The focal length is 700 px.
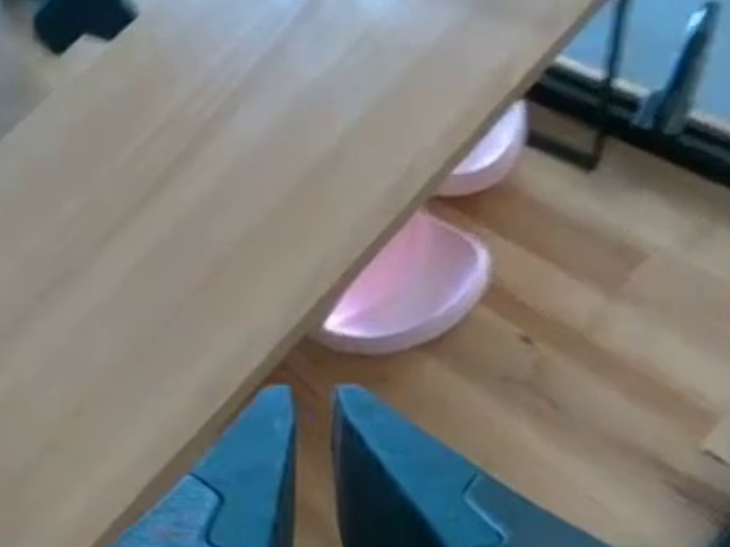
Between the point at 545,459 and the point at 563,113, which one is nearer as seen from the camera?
the point at 545,459

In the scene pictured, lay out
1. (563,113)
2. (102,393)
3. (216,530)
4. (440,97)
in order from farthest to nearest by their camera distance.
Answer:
(563,113), (440,97), (102,393), (216,530)

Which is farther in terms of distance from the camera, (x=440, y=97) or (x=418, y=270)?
(x=418, y=270)

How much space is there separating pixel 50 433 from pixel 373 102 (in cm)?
19.2

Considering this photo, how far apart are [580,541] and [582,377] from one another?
335mm

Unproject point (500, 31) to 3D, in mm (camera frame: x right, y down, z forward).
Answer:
(57, -105, 320)

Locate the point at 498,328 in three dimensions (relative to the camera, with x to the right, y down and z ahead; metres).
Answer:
(0.072, 0.031, 0.405)

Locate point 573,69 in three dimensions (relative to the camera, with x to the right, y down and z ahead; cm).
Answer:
(12.9, -12.8, 47.1)

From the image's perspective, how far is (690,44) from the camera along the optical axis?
1.457 feet

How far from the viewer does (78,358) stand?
26.5 cm

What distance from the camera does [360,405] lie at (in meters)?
0.096

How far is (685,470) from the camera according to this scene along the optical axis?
0.358m

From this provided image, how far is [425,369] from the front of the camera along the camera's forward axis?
0.398 meters

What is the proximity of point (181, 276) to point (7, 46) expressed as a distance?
46.7 cm

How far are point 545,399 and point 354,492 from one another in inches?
12.24

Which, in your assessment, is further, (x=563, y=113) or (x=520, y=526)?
(x=563, y=113)

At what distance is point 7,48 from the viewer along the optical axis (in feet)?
1.985

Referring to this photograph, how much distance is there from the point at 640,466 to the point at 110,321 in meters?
0.262

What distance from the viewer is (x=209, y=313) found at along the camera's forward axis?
26.8 centimetres

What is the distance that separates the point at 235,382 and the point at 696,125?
32.4 centimetres

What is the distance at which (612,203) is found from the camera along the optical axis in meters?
0.438

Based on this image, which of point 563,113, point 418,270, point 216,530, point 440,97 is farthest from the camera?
point 563,113

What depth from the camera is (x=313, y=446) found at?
0.382 meters
